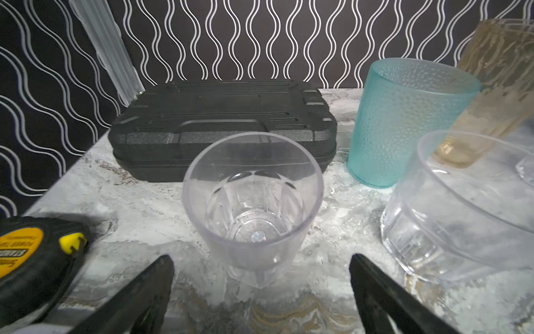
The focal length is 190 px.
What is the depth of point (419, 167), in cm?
12.6
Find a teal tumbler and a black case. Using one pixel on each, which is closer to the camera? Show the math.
Teal tumbler: pixel (418, 94), depth ≈ 13.8 cm
Black case: pixel (182, 115), depth ≈ 20.5 cm
Depths: 13.8 < 20.5
Answer: teal tumbler
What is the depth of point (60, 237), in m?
0.15
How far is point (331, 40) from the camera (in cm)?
39.9
